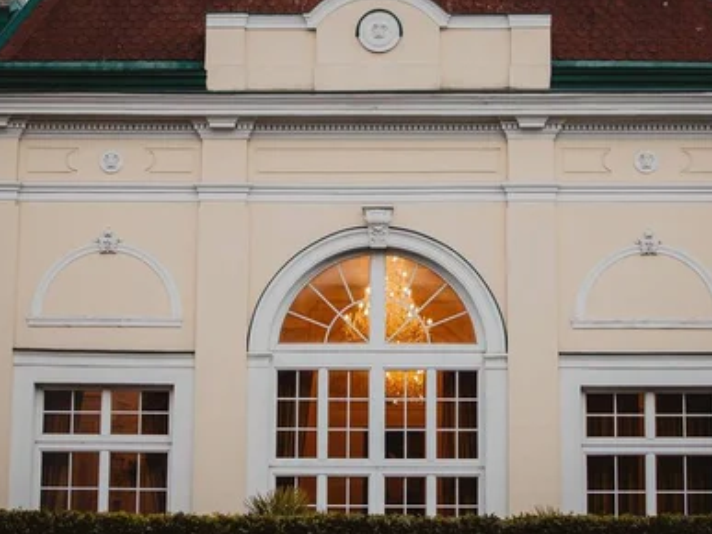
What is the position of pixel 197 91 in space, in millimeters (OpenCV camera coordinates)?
(-1921, -2133, 16989)

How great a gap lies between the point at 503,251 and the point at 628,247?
1.51 meters

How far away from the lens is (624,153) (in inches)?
676

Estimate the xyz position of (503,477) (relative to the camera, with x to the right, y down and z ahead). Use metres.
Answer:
(1.74, 2.49, 16.62)

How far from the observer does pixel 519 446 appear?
54.3 feet

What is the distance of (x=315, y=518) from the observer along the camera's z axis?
13.7m

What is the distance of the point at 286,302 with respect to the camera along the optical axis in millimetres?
17146

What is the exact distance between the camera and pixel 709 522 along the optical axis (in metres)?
13.8

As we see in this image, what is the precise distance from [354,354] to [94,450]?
132 inches

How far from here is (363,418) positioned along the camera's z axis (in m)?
17.0

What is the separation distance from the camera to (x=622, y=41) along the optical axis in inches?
708

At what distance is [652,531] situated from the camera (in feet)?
45.0

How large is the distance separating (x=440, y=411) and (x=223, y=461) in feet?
8.83

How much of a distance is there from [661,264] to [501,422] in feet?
9.03

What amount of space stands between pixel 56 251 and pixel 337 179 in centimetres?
356

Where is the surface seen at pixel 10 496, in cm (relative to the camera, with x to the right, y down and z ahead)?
(-409, 271, 1654)

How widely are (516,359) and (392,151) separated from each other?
296cm

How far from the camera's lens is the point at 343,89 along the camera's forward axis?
1705 centimetres
